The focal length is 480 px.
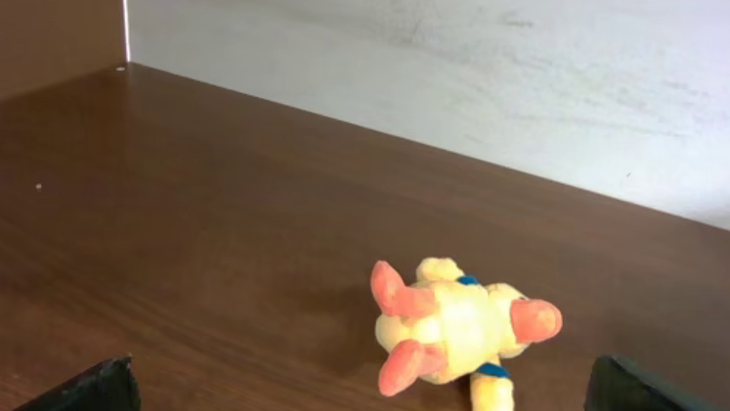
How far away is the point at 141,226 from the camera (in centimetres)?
39.4

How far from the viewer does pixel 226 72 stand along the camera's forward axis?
67.9 cm

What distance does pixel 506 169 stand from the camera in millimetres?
608

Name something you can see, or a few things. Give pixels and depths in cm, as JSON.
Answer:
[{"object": "duck", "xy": [453, 333], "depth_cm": 28.2}]

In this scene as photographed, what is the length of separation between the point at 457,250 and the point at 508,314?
0.131 metres

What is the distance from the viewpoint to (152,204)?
42.2cm

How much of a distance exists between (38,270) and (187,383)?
0.496 ft

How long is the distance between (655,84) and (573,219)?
0.570ft

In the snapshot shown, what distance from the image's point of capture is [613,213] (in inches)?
21.75

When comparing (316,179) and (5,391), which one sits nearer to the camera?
(5,391)

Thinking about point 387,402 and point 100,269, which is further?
point 100,269

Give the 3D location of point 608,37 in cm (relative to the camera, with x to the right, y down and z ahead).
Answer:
(26.5, -18.2, 51.6)

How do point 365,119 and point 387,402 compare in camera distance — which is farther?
point 365,119

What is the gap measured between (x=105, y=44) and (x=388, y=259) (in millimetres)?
544

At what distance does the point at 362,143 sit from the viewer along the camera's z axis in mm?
604

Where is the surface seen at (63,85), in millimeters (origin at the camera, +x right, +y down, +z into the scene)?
(-386, -154, 611)

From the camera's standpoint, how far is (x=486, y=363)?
301mm

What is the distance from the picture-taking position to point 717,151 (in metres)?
0.529
